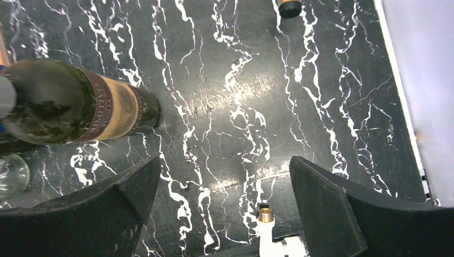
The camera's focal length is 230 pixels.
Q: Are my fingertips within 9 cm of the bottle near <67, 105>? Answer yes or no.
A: No.
